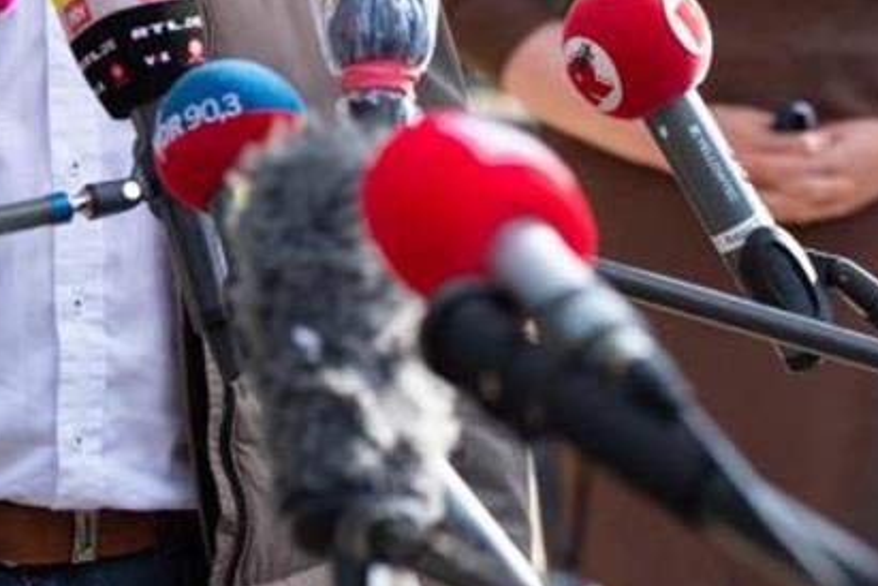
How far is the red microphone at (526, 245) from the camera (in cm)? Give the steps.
Edges: (362, 220), (670, 361)
True size across the line of sight ≈ 14.7 cm
Size in pixels = sqrt((670 - 362)^2 + (361 - 220)^2) = 339 px
Focal length ≈ 3590 px
Depth = focal length * true size / size in pixels = 3590 * 14.7 / 339 = 155.7 cm
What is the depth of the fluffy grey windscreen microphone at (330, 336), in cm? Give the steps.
Edges: (303, 122), (407, 542)
True size across the line of sight ≈ 20.1 cm
Size in pixels = sqrt((407 - 303)^2 + (542 - 122)^2) = 433 px
Depth = focal length * true size / size in pixels = 3590 * 20.1 / 433 = 166.6 cm
